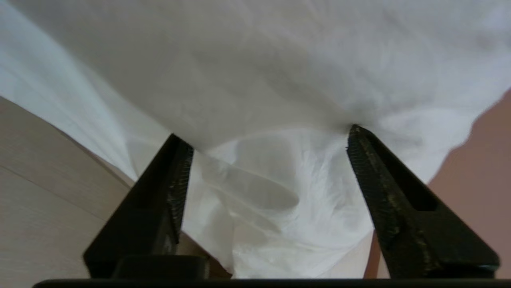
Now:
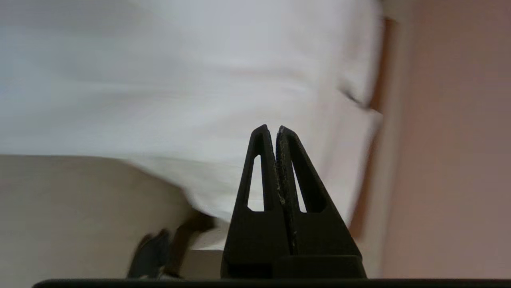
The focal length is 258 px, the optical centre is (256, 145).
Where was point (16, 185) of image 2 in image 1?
[37, 229]
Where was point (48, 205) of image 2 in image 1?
[58, 254]
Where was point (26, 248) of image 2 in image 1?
out of view
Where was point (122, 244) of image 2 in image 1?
out of view
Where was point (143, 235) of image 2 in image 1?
out of view
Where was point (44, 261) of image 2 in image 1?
out of view
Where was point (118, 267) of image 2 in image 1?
out of view
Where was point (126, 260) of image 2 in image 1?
out of view
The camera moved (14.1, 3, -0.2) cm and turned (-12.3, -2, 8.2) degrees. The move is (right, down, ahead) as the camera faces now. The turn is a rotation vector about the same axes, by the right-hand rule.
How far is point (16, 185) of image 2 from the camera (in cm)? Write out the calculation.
Match in image 1: (37, 229)
Lens distortion: small
Without the rotation = (37, 229) rotated by (12.3, 2, -8.2) degrees = (72, 197)
Disparity in x = 72 − 16 = 56 px
Pixels from centre = 72 − 256 = -184 px
Depth = (focal length × move right − pixels from centre × move ahead) / disparity = (258 × 14.1 − (-184) × (-0.2)) / 56 = (3637.8 − 36.8) / 56 = 3601 / 56 = 64.3 cm
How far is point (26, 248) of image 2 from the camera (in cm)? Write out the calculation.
Match in image 1: out of view, so can't triangulate
Depth ≈ 69.1 cm
